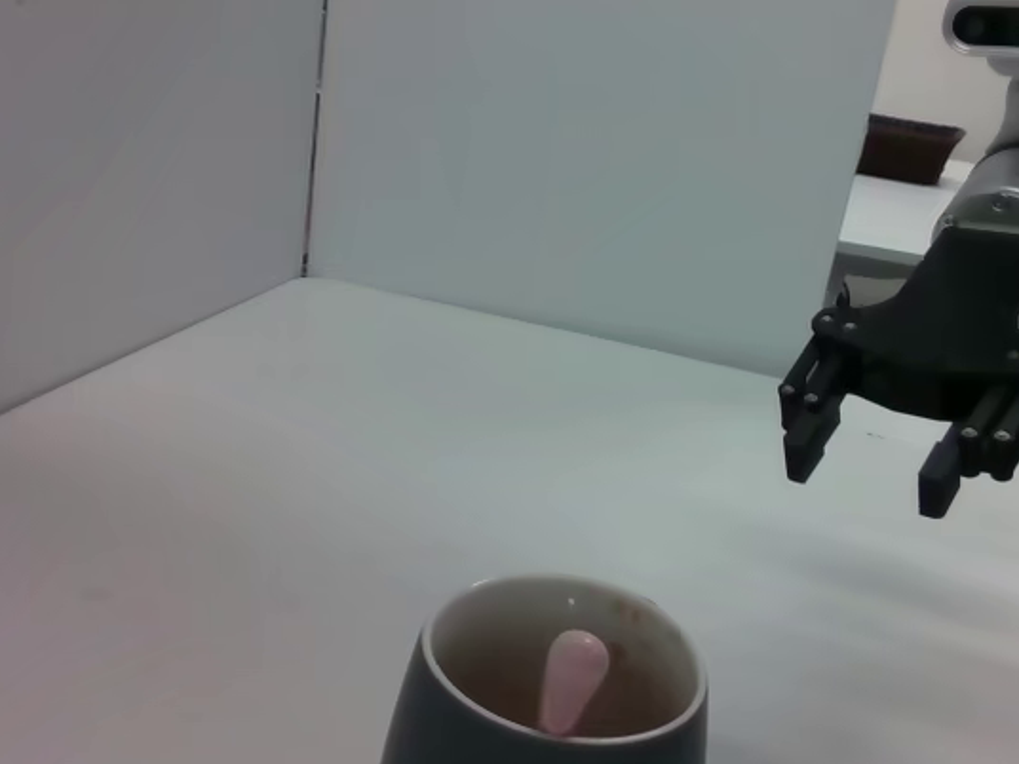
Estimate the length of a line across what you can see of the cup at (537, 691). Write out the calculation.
Actual size ≈ 8.1 cm
Edges: (402, 691), (706, 691)
Size in pixels = 706 - 402 = 304 px
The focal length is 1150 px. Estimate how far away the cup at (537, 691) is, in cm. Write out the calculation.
Depth = focal length · actual size / size in pixels = 1150 · 8.1 / 304 = 30.6 cm
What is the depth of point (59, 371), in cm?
64.7
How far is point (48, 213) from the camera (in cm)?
60.5
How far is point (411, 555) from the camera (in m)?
0.526
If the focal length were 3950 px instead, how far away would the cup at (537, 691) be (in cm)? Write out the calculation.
Depth = focal length · actual size / size in pixels = 3950 · 8.1 / 304 = 105.2 cm
